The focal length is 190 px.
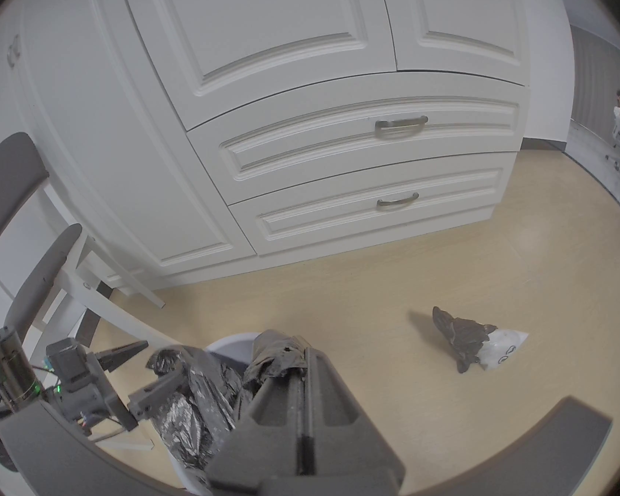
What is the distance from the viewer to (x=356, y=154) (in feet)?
1.173

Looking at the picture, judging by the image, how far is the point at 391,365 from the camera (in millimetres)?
352

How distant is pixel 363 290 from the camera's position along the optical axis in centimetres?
49.1

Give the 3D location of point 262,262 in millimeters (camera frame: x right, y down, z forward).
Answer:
(-149, 45, 587)

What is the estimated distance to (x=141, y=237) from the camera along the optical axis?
0.448 meters

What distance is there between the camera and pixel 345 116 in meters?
0.304

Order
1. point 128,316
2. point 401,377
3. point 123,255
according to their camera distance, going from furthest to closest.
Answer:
point 123,255, point 401,377, point 128,316

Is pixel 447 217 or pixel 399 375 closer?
pixel 399 375

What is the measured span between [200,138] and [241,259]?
362mm

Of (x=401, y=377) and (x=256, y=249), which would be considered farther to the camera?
(x=256, y=249)

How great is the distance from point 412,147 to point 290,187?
27.4 centimetres

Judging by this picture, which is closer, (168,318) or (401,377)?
(401,377)

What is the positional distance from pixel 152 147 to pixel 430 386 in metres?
0.750

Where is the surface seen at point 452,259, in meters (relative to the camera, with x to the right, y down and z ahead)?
(0.412, 0.032, 0.479)

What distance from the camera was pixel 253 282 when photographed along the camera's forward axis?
0.590 metres

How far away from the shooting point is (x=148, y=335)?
266 millimetres

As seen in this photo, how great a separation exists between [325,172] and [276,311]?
375 mm

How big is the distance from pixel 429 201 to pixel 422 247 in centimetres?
14.4

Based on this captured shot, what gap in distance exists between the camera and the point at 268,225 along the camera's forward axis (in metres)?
0.475

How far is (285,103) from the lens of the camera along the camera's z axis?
27.9 centimetres

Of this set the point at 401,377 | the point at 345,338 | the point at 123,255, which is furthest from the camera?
the point at 123,255

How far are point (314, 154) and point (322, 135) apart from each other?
0.040m

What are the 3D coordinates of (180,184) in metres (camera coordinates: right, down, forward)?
(-0.286, -0.144, 0.360)
